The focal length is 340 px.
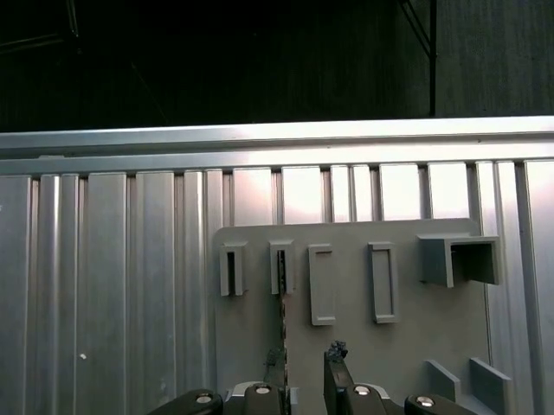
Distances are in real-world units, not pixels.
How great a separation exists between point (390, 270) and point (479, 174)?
0.370 ft

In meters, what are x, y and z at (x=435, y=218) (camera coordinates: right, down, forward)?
(0.128, 0.005, 0.272)

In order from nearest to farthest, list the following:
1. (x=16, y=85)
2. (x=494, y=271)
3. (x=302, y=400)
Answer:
(x=494, y=271) < (x=302, y=400) < (x=16, y=85)

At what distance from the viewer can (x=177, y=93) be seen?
3.704 feet

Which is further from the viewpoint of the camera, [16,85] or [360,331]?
[16,85]

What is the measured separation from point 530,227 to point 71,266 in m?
0.372

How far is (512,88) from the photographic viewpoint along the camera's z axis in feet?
3.660

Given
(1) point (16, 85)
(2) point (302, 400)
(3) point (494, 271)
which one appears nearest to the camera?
(3) point (494, 271)

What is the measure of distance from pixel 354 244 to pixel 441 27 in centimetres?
119.7

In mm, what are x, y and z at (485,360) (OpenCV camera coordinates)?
(161, 115, 261)

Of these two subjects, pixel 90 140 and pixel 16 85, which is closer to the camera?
pixel 90 140

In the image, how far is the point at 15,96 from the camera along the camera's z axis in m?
1.161

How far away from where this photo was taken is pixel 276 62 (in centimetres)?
113.1

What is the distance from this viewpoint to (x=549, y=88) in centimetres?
111.5

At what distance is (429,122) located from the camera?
0.921 ft

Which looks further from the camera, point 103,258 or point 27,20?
point 27,20

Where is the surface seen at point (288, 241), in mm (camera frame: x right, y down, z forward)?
(10, 22, 260)

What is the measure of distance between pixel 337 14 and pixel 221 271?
1.170 metres

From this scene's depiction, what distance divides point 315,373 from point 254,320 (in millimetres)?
61

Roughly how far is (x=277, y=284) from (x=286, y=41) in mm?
1086

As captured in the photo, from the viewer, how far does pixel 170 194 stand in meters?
0.279

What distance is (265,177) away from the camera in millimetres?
279

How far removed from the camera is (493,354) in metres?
0.268
